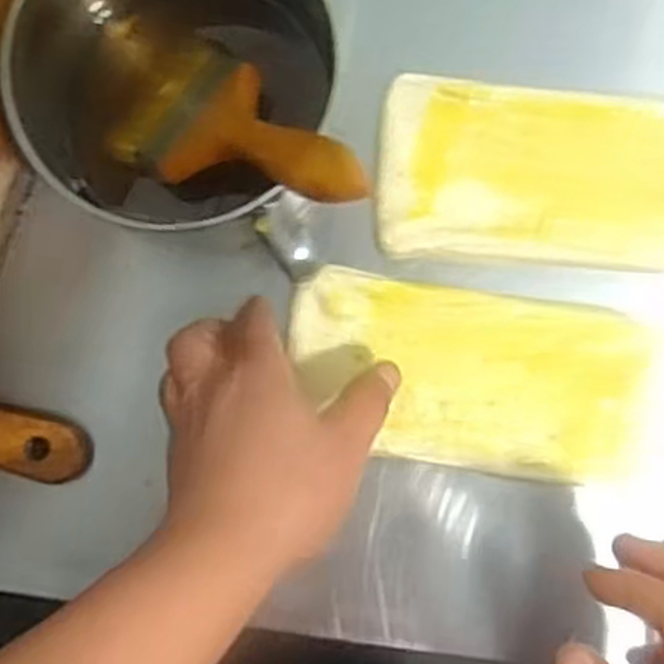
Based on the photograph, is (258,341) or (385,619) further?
(385,619)

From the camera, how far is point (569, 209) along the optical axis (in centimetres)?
51.2

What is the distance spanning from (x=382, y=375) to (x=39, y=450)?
6.96 inches

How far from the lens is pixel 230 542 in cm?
38.6

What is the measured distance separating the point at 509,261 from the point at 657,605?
202mm

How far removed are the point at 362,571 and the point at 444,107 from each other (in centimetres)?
23.8

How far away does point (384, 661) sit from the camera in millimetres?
1339

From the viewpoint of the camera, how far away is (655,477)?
52.8 centimetres

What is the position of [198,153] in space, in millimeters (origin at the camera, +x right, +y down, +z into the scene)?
(-59, -80, 453)

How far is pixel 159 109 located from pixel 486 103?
6.46 inches

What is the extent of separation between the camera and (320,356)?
0.51m

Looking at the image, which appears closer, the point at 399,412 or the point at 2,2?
the point at 2,2

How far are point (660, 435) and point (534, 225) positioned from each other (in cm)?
12.6

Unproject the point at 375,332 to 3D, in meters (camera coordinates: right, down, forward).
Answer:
(0.022, 0.000, 0.513)

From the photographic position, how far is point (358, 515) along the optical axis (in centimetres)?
52.1

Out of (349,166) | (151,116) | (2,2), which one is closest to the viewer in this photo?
(349,166)

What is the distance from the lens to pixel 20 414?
19.93 inches

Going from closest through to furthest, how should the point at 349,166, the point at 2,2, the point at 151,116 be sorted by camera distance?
the point at 349,166 → the point at 2,2 → the point at 151,116

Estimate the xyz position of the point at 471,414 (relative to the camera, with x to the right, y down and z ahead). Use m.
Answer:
(0.069, 0.041, 0.510)

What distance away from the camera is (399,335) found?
0.52 meters

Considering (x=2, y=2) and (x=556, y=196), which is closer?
(x=2, y=2)

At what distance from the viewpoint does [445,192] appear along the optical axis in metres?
0.51

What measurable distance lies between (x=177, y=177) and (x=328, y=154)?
0.340ft
